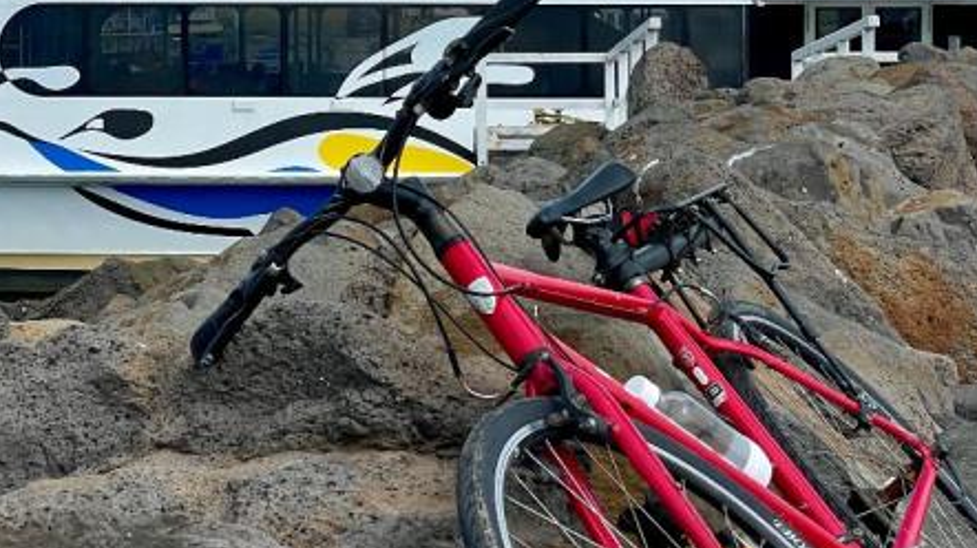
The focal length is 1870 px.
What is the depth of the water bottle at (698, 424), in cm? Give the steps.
Edges: (635, 375), (773, 474)
Actual size ≈ 29.9 cm
Size in the image = √((773 - 635)² + (474 - 375)²) = 170 px
Distance = focal length · actual size / size in the image = 1870 · 29.9 / 170 = 328.9 cm
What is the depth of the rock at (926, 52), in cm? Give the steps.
Edges: (898, 53), (949, 51)
Actual size ≈ 37.7 cm
Size in the image = √((949 - 898)² + (53 - 51)²) = 51 px
Distance = focal length · actual size / size in the image = 1870 · 37.7 / 51 = 1382.3 cm
